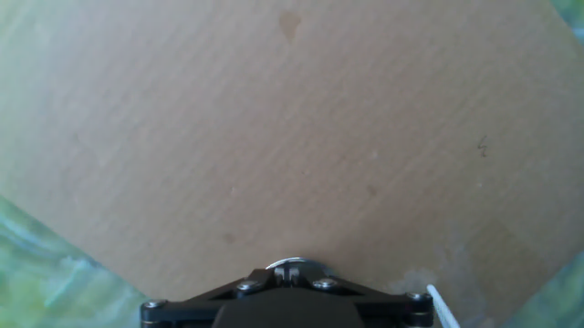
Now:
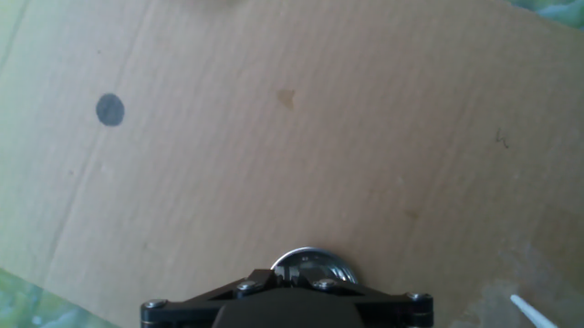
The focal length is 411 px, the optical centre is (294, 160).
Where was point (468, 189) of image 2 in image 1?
[431, 184]
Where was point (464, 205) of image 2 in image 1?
[422, 196]
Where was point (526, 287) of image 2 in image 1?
[443, 280]
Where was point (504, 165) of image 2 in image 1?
[472, 171]
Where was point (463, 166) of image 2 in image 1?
[436, 160]
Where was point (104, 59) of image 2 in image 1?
out of view
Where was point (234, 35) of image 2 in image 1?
out of view
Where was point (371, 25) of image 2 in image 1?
out of view
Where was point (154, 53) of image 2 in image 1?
out of view
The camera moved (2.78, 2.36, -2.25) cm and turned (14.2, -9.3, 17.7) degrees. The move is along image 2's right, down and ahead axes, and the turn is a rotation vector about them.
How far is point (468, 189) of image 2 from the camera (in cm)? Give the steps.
Match in image 1: (431, 184)
Lens distortion: small
Without the rotation = (431, 184) rotated by (-14.2, 9.3, -17.7) degrees = (533, 234)
Shift in x = 533 − 468 = 65 px
Pixels from centre = 533 − 294 = 239 px
Depth = (focal length × move right − pixels from centre × move ahead) / shift = (411 × 2.78 − 239 × (-2.25)) / 65 = (1142.58 − (-537.75)) / 65 = 1680.33 / 65 = 25.9 cm
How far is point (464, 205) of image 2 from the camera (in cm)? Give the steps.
Match in image 1: (422, 196)
Lens distortion: small
Without the rotation = (422, 196) rotated by (-14.2, 9.3, -17.7) degrees = (529, 250)
Shift in x = 529 − 464 = 65 px
Pixels from centre = 529 − 294 = 235 px
Depth = (focal length × move right − pixels from centre × move ahead) / shift = (411 × 2.78 − 235 × (-2.25)) / 65 = (1142.58 − (-528.75)) / 65 = 1671.33 / 65 = 25.7 cm
